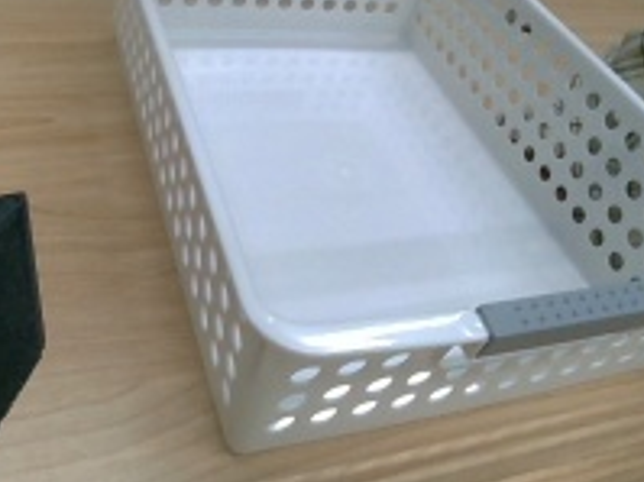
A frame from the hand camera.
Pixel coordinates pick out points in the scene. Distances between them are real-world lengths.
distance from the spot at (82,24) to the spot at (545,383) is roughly thirty-one centimetres
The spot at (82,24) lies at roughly thirty-nine centimetres from the camera.
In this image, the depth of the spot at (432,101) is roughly forty-two centimetres.
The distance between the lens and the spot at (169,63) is twenty-five centimetres.
